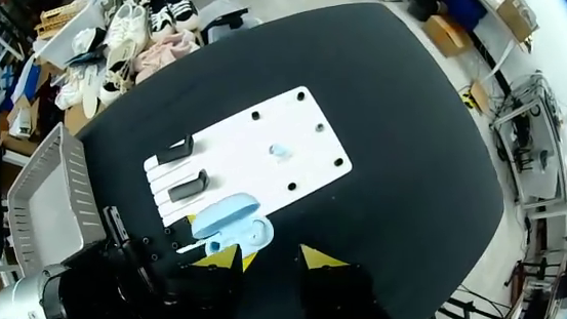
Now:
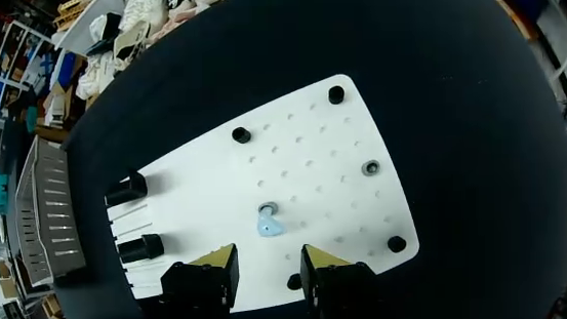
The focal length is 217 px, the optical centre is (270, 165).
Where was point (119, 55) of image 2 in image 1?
[112, 68]
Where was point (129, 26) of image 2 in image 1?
[116, 42]
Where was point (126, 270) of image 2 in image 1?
[163, 217]
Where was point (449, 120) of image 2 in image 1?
[360, 106]
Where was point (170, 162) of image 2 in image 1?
[209, 133]
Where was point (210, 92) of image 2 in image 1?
[231, 95]
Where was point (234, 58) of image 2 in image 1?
[243, 77]
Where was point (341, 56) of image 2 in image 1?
[302, 78]
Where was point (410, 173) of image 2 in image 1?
[340, 131]
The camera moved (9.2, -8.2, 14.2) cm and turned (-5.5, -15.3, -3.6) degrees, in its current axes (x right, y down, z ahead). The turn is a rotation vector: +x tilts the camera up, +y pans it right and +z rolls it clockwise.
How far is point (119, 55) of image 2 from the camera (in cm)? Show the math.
Same point in image 1: (112, 68)
Lens distortion: too large to triangulate
Depth ≈ 45.8 cm
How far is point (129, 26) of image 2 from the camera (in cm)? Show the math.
Same point in image 1: (116, 42)
Lens distortion: too large to triangulate
Depth ≈ 50.9 cm
